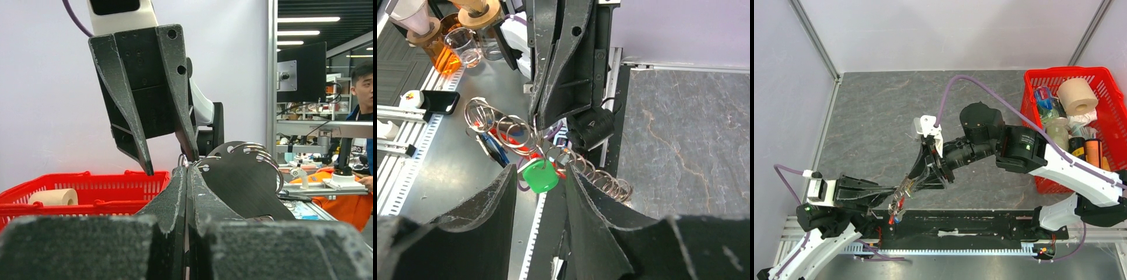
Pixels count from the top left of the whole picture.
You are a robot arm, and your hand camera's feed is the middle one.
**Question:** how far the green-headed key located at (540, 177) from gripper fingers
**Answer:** 27 millimeters

